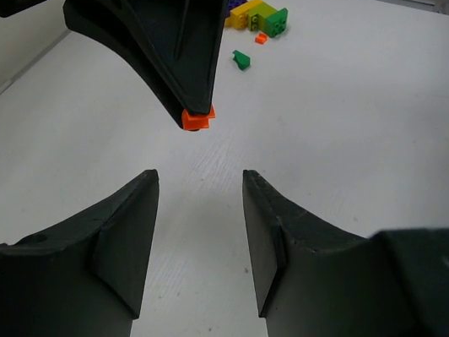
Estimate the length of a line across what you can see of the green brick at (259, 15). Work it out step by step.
True span ≈ 5.2 cm
Opposite edges: (250, 29), (267, 4)
Apparent span = √((267 − 250)² + (29 − 4)²) = 30 px
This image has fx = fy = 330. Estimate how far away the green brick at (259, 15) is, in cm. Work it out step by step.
Depth = focal length × true span / apparent span = 330 × 5.2 / 30 = 57.2 cm
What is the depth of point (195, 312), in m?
0.35
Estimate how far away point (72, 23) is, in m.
0.22
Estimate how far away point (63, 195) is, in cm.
43.7
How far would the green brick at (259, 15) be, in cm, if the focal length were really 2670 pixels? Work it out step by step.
Depth = focal length × true span / apparent span = 2670 × 5.2 / 30 = 462.8 cm
